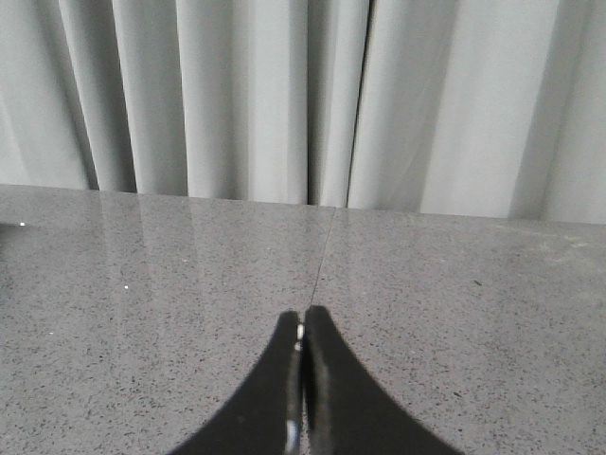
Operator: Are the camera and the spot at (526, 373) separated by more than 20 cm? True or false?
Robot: True
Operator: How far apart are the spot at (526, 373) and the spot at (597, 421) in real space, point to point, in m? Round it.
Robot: Straight line: 0.06 m.
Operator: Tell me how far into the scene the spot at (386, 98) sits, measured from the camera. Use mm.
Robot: 614 mm or so.
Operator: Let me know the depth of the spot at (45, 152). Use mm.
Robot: Around 735 mm.
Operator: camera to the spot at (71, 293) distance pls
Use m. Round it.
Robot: Maybe 0.47 m.
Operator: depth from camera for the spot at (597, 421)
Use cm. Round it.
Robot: Roughly 32 cm.
